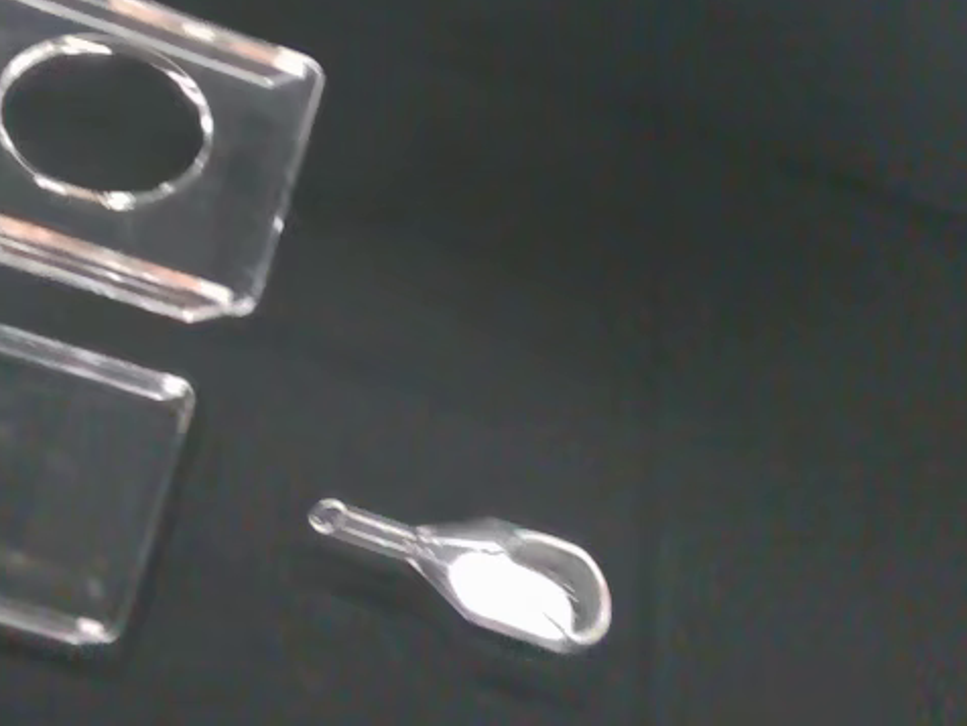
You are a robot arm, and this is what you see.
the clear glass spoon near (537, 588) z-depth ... 43.1 cm
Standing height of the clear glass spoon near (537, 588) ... 2.0 cm
